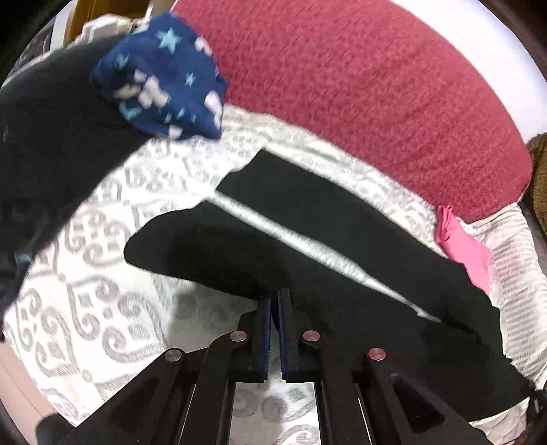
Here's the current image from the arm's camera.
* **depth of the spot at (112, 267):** 15.4 centimetres
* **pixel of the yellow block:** Not in view
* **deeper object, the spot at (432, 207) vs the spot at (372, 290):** The spot at (432, 207)
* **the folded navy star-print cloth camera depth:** 22.9 centimetres
